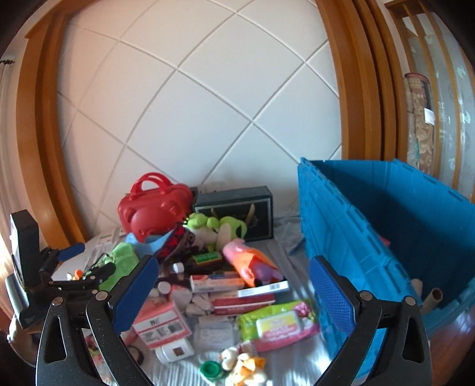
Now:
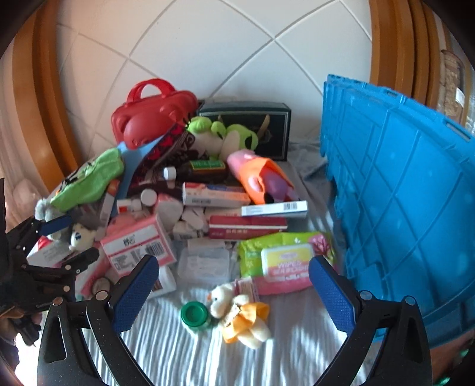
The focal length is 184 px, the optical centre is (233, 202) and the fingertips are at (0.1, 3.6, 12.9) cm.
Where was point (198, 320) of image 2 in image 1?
[213, 373]
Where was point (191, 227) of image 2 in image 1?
[200, 308]
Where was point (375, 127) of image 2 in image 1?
[328, 229]
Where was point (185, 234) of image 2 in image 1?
[196, 313]
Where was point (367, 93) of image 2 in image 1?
[325, 194]
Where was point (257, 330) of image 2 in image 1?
[257, 375]
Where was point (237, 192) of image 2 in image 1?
[233, 278]
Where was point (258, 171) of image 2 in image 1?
[247, 264]
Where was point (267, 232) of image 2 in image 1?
[259, 306]
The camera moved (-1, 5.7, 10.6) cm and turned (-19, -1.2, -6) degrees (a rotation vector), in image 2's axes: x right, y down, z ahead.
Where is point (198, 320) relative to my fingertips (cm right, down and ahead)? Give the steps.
Same point in image 1: (213, 373)
Lens distortion: too large to triangulate
Estimated depth ~ 20.3 cm
Right of the camera ~ -4.7 cm
Down from the camera ~ 15.6 cm
From the fingertips = (right, down, depth) - fingertips = (-4.7, 15.6, 20.3) - (0.1, 3.6, 12.9) = (-4.8, 12.0, 7.4) cm
If I closed now, would that point be between the fingertips? no
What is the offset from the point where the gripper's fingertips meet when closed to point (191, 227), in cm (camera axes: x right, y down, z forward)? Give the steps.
Same point in image 1: (200, 308)
Lens distortion: too large to triangulate
Estimated depth ~ 32.4 cm
Right of the camera ~ -7.7 cm
Down from the camera ~ 4.5 cm
From the fingertips = (right, down, depth) - fingertips = (-7.7, 4.5, 32.4) - (0.1, 3.6, 12.9) = (-7.8, 0.9, 19.5) cm
If I closed now, would that point be between the fingertips? no
